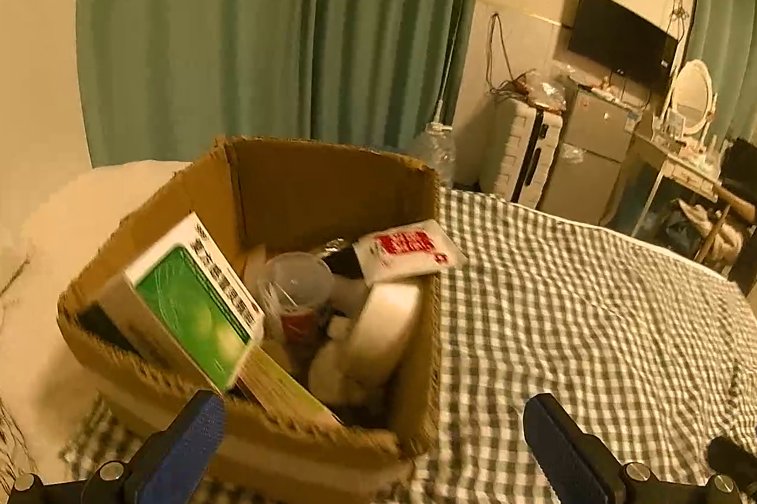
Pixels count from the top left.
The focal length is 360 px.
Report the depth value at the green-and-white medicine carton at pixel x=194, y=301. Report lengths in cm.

17.9

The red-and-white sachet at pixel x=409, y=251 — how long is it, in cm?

6.2

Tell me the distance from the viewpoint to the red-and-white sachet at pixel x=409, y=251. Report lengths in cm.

22.0

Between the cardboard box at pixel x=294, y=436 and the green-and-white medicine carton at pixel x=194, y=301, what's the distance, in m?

0.093

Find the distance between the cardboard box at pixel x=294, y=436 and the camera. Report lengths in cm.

14.0

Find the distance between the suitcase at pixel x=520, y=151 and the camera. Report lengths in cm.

156.9

